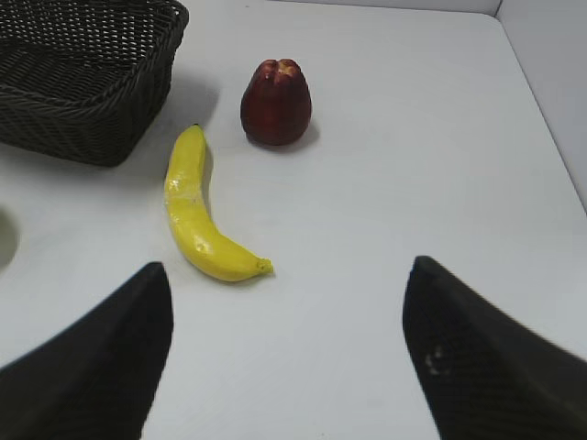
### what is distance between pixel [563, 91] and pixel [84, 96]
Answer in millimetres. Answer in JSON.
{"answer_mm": 500}

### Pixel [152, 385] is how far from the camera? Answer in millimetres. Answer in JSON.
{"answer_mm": 106}

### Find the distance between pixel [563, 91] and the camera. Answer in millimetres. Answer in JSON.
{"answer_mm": 473}

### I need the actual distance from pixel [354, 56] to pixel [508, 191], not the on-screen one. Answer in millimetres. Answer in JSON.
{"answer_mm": 249}

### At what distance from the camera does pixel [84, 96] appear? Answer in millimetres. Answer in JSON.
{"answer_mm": 474}

